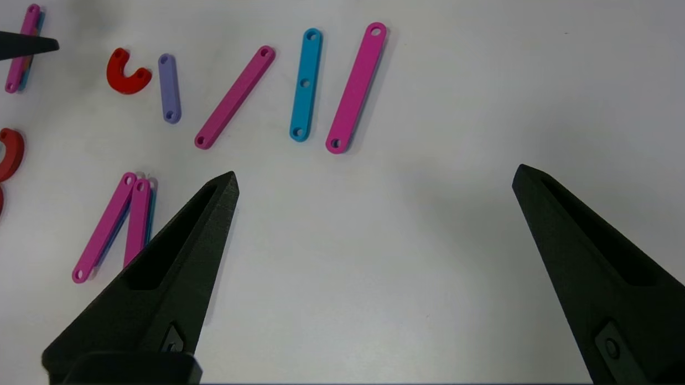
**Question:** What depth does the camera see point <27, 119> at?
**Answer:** roughly 47.7 centimeters

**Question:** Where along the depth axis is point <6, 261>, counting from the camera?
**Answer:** roughly 43.5 centimeters

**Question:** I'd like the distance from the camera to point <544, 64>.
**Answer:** roughly 29.8 centimeters

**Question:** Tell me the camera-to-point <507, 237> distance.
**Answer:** roughly 27.9 centimeters

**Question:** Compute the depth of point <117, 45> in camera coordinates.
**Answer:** roughly 45.5 centimeters

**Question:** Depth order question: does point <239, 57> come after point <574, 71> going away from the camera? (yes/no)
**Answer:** yes

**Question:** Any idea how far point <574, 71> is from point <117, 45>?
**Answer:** roughly 50.8 centimeters

